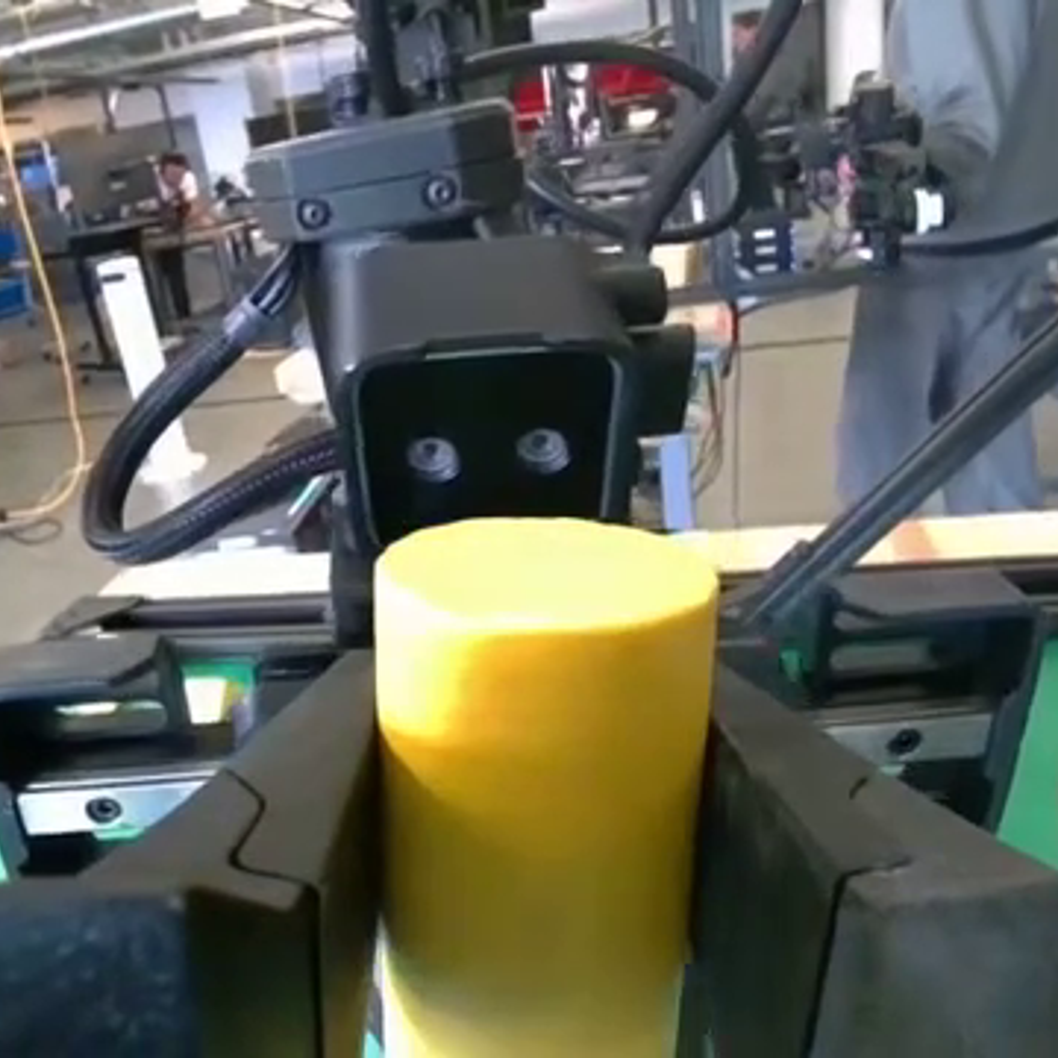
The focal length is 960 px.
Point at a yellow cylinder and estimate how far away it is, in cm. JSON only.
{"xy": [548, 733], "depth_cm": 7.5}
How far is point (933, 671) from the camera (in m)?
0.16
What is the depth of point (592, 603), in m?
0.08
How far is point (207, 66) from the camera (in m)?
4.69
